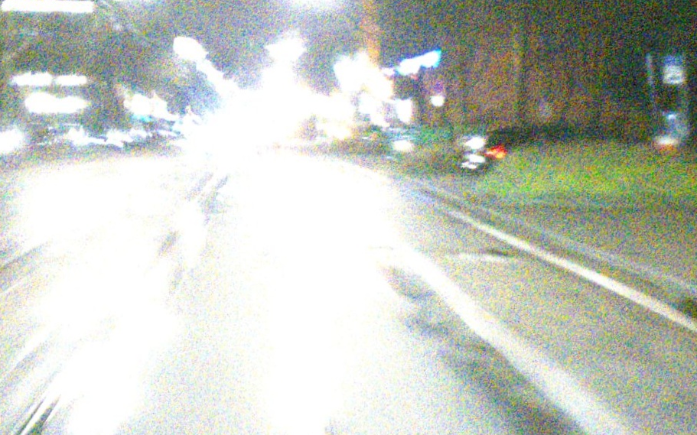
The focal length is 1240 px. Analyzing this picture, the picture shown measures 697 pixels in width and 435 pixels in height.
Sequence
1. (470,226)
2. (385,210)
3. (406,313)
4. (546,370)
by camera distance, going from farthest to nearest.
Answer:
(385,210) > (470,226) > (406,313) > (546,370)

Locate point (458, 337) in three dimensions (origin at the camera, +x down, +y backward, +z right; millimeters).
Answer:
(824, -9045, 793)

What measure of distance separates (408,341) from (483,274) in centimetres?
408

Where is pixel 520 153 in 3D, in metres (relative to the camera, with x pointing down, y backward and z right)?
(-1.26, -25.35, 3.51)

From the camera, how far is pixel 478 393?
721 centimetres

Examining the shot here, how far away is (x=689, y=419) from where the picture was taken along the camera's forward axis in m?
6.77

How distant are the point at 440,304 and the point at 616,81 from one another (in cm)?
3024

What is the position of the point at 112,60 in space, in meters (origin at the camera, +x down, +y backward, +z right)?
(-9.53, -77.94, -15.05)

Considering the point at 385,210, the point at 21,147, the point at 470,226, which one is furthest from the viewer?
the point at 21,147

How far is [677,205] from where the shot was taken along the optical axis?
21.5 metres

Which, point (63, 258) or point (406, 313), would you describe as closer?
point (406, 313)

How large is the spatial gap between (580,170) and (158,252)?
11553 mm

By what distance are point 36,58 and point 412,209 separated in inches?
1443

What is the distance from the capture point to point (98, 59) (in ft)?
211

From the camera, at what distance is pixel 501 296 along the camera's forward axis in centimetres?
1118

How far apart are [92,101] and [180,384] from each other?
59.7 metres

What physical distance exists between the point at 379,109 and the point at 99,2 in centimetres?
1666

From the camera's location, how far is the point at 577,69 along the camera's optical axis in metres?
70.5

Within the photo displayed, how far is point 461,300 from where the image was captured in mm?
10875

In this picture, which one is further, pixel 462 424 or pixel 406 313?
pixel 406 313

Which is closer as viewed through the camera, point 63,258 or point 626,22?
point 63,258

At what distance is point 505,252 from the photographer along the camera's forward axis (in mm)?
14889

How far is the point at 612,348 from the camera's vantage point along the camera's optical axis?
8641 millimetres
